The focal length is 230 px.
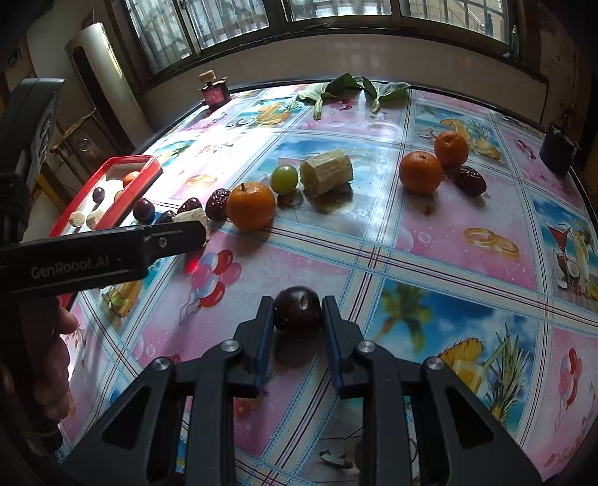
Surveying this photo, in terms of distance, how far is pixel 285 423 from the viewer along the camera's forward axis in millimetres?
95

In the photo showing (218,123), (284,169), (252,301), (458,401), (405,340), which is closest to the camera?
(458,401)

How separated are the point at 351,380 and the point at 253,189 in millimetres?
132

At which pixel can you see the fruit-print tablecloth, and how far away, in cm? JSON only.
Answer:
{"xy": [430, 239], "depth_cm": 14.0}

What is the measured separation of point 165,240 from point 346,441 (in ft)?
0.456

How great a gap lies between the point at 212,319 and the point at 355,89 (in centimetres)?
39.5

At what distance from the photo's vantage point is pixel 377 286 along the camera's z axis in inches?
5.13

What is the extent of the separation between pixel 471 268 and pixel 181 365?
171 millimetres

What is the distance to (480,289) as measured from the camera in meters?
0.111

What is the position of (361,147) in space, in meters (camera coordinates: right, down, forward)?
(0.067, -0.103, 0.217)

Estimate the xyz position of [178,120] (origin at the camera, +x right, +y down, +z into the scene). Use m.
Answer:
(-0.283, -0.302, 0.439)

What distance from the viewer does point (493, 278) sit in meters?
0.111

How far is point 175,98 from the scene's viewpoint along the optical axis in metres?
1.262

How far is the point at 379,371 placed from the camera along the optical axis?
6.4cm

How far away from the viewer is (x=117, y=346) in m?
0.137

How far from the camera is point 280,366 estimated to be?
0.115 meters

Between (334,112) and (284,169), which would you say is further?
(334,112)

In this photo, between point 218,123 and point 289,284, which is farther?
point 218,123

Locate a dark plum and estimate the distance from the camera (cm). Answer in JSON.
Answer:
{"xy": [298, 307], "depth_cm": 11.1}
